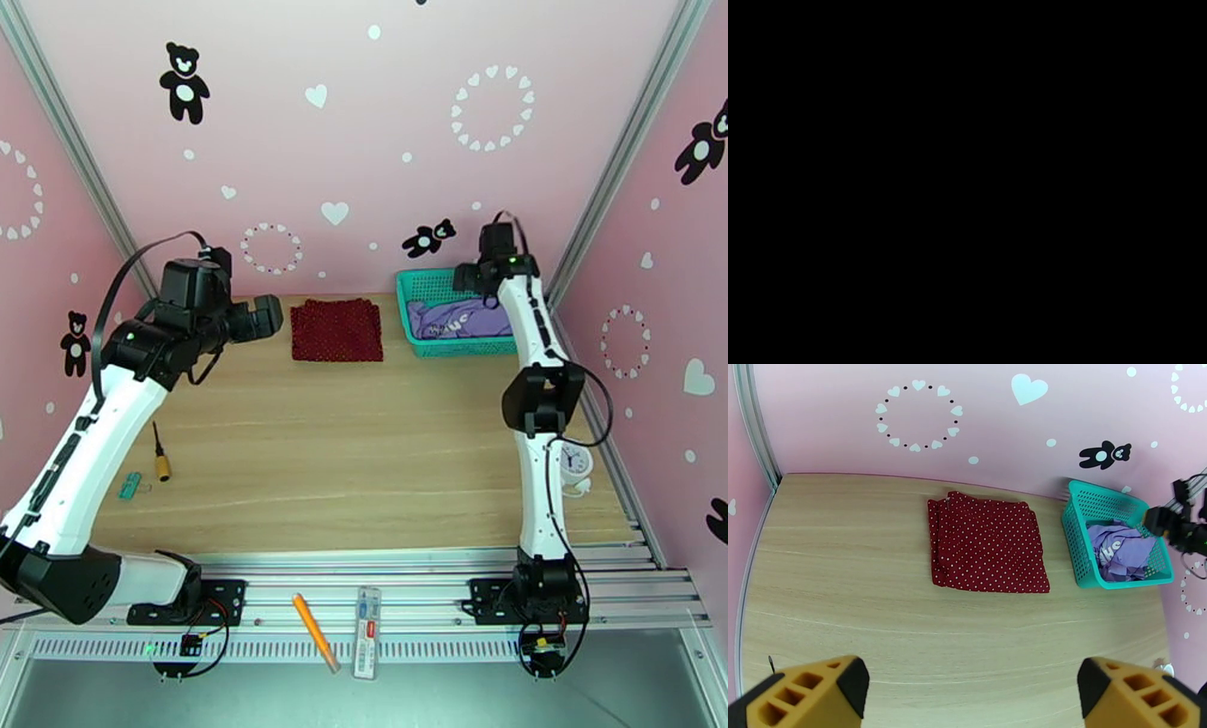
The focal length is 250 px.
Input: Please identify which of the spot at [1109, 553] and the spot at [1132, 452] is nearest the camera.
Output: The spot at [1132, 452]
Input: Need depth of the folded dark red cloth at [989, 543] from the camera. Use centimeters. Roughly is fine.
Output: About 47 cm
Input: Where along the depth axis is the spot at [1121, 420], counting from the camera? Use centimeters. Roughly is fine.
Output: About 40 cm
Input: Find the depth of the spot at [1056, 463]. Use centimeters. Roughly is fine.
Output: About 53 cm
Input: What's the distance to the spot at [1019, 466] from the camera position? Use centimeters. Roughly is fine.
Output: About 54 cm
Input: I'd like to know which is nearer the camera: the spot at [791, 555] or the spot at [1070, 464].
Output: The spot at [791, 555]
